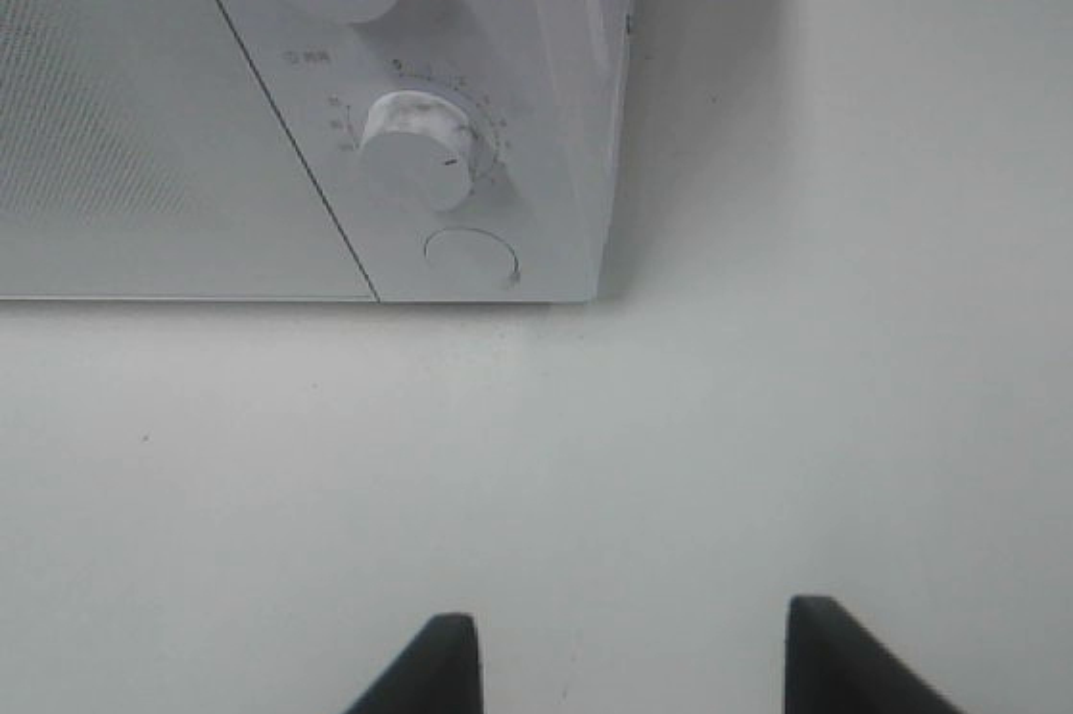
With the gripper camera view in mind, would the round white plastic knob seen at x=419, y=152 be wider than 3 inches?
no

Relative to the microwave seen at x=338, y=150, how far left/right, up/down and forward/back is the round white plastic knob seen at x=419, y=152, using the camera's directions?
1.2 inches right, 0.3 inches down, 0.9 inches back

